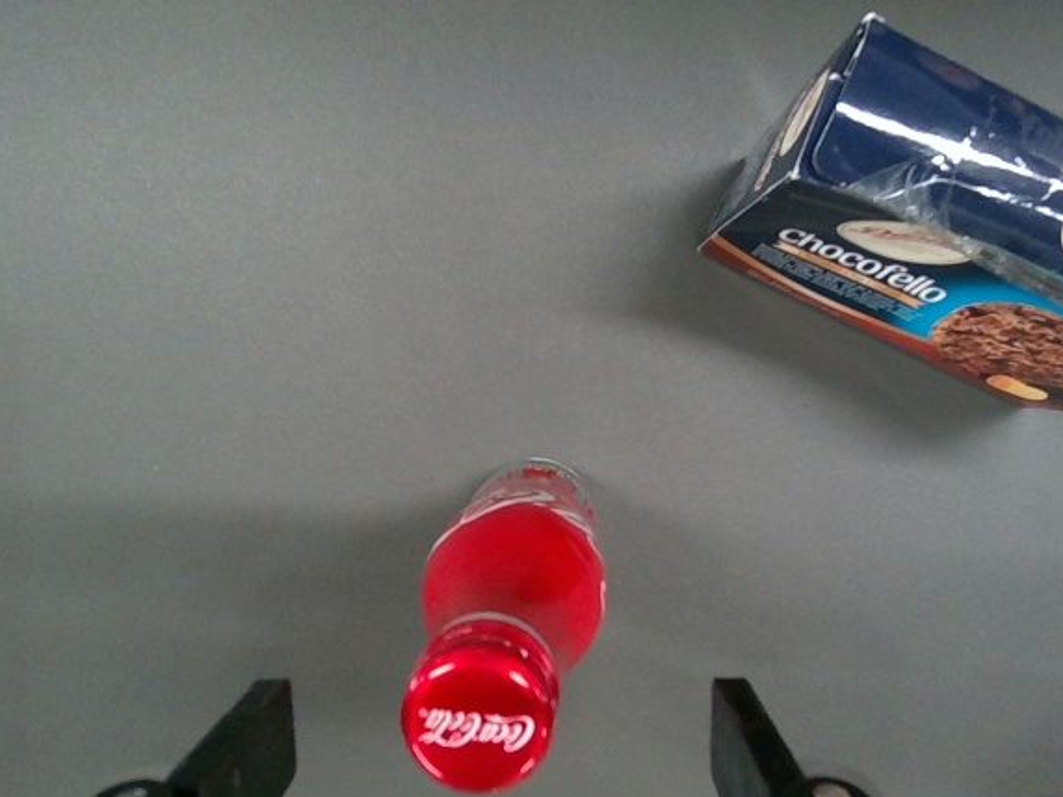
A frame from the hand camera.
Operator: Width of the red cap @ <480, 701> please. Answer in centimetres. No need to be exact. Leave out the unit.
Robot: 3
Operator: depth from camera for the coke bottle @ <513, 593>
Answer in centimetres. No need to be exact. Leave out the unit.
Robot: 17
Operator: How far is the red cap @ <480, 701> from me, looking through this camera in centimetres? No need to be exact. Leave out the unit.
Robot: 13
